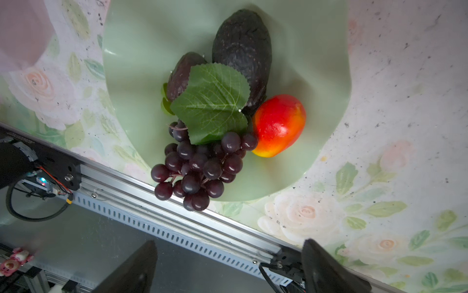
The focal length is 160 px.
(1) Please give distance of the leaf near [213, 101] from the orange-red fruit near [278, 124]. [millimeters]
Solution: 65 mm.
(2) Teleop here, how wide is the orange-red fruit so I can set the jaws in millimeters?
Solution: 46 mm.
